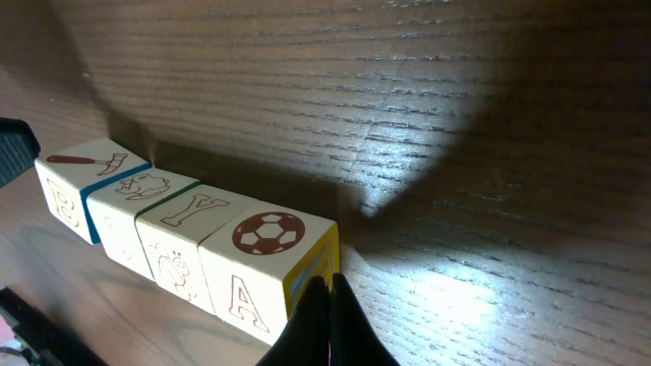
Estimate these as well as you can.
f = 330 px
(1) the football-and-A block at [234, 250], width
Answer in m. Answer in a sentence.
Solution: The football-and-A block at [234, 250] is approximately 0.039 meters in width.
